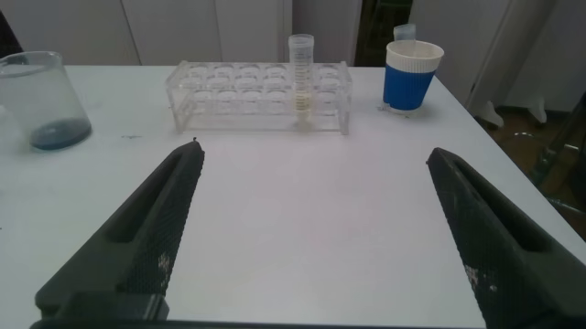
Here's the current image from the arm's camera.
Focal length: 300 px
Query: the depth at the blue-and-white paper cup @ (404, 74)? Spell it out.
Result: Sixteen inches
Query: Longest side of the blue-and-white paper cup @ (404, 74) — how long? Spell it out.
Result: Four inches
